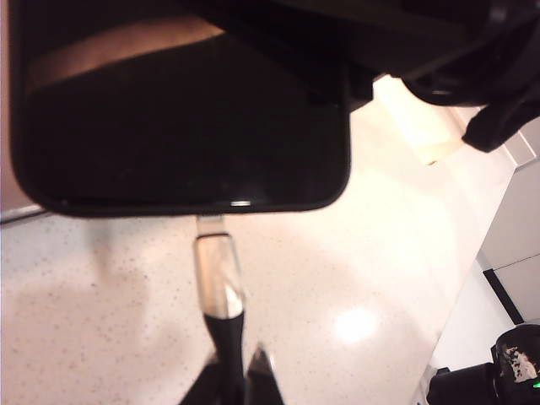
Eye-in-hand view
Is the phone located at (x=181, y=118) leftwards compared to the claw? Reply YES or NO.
YES.

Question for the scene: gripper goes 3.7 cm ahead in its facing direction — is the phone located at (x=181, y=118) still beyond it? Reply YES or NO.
NO.

